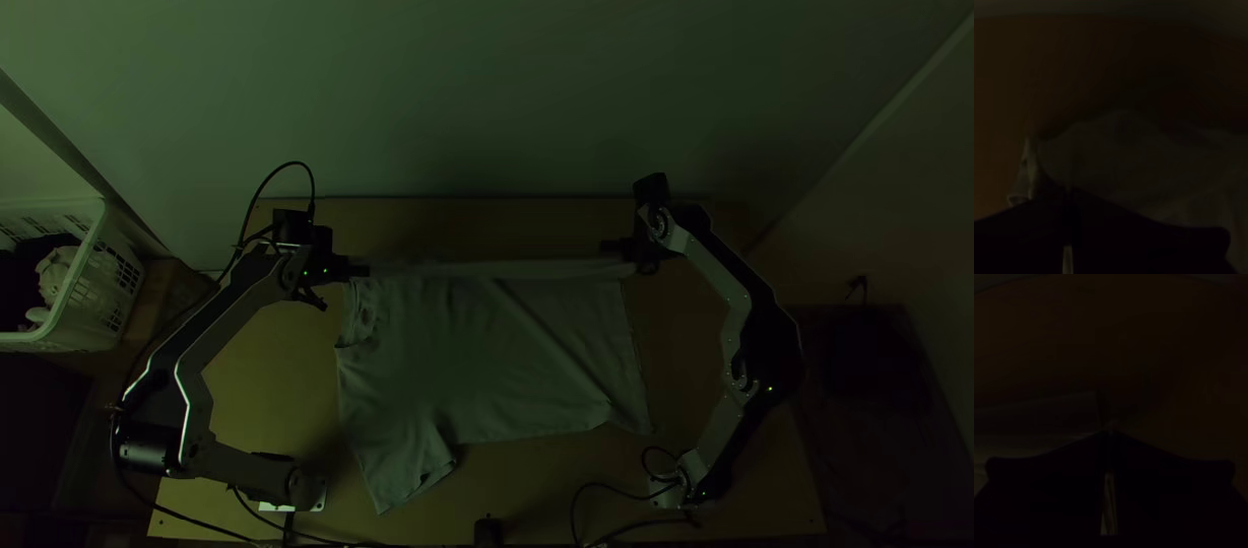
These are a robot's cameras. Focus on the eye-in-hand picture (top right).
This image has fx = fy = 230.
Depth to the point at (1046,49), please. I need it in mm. That's 274 millimeters.
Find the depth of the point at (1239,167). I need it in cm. Roughly 23.5 centimeters.
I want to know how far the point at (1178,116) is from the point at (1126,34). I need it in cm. Best guess: 14.6 centimeters.
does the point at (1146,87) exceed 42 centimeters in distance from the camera no
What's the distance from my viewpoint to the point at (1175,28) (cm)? About 36.5 centimeters.
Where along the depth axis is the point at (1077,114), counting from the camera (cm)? Roughly 24.6 centimeters from the viewpoint.
